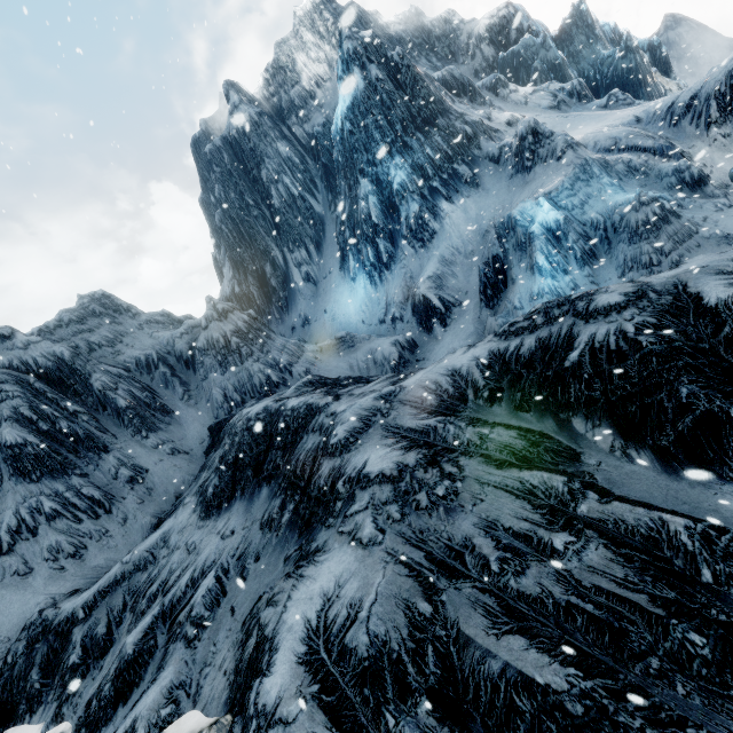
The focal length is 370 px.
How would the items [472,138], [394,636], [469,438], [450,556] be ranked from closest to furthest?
[394,636], [450,556], [469,438], [472,138]

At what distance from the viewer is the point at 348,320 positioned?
24.5 metres

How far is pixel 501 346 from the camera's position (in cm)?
756

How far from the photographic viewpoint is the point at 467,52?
33.2 m

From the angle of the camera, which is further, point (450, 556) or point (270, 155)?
point (270, 155)

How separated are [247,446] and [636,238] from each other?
529 inches

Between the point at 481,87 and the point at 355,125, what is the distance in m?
13.7

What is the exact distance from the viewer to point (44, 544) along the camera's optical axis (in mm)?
11539

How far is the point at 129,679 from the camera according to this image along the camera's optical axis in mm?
6660

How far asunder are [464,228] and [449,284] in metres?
4.05

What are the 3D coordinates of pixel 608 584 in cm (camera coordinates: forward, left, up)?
(364, -241, -217)

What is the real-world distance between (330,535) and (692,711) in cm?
424

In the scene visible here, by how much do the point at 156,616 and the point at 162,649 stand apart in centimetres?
86

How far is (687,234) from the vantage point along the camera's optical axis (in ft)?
36.6

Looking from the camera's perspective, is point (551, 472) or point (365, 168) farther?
point (365, 168)

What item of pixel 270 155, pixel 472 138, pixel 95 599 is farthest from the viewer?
pixel 270 155

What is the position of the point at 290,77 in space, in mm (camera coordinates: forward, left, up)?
(33219, 6903, 26212)

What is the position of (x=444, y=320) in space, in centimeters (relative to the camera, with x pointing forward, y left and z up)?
(1727, -370, 219)

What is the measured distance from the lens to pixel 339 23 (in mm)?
23547

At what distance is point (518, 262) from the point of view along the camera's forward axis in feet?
47.3

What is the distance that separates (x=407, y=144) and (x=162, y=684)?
25474 millimetres

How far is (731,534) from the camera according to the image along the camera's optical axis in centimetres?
374

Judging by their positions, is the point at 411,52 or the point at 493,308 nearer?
the point at 493,308
